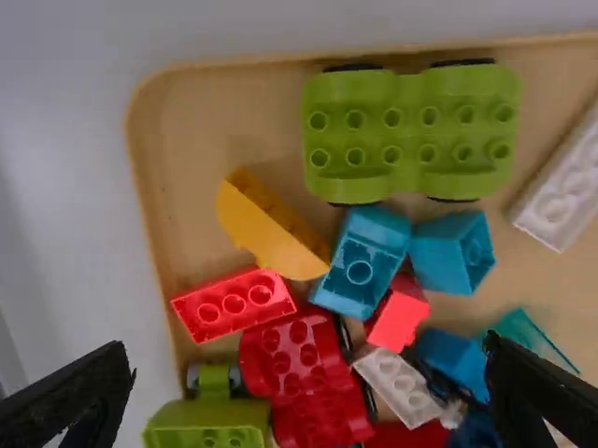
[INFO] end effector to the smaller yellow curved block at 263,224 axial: 0.082m
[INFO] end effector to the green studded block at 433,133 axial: 0.094m
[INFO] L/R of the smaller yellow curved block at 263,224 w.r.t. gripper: Left
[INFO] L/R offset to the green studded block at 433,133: 0.056m to the right
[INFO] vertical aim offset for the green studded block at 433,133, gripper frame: 0.039m up
